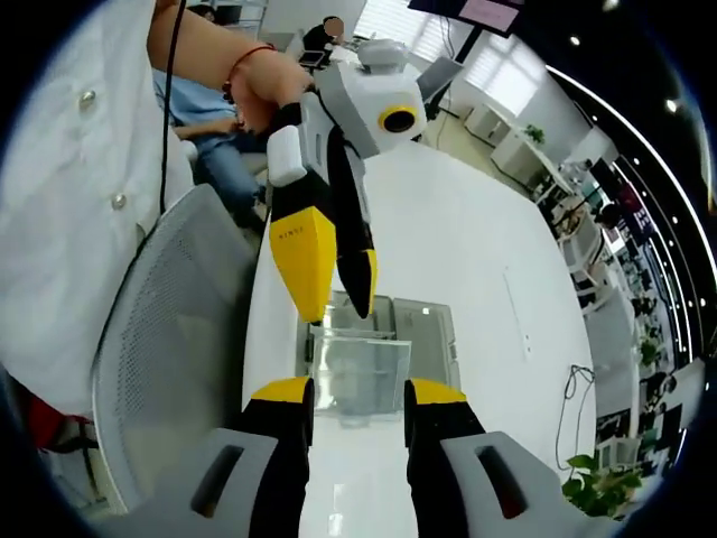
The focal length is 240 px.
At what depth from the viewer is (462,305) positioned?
436mm

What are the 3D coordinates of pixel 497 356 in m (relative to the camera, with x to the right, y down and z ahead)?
(0.285, 0.170, 0.406)

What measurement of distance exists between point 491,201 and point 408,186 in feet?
1.245

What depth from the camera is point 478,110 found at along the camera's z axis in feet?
10.896

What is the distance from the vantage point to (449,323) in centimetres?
36.8

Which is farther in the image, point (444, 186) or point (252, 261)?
point (444, 186)

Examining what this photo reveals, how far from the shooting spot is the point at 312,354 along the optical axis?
26.7 centimetres

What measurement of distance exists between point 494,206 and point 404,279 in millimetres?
549

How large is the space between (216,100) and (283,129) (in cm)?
106.1

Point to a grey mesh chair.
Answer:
(168,336)

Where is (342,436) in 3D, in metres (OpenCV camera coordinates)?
(-0.023, 0.215, 0.261)

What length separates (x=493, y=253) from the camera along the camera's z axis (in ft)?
1.852

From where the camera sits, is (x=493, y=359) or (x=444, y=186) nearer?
(x=493, y=359)

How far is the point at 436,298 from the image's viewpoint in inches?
16.58

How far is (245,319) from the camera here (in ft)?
1.069

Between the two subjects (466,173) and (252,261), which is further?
(466,173)

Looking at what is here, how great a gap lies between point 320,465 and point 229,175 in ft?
2.958

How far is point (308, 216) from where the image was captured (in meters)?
0.091
